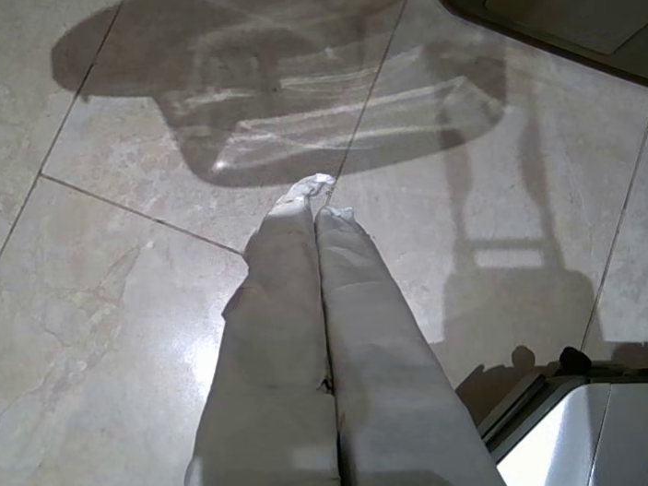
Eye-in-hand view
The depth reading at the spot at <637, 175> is thirty-one inches.
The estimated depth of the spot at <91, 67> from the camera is twenty-nine inches.
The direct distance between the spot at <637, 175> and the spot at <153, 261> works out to twenty-three inches.
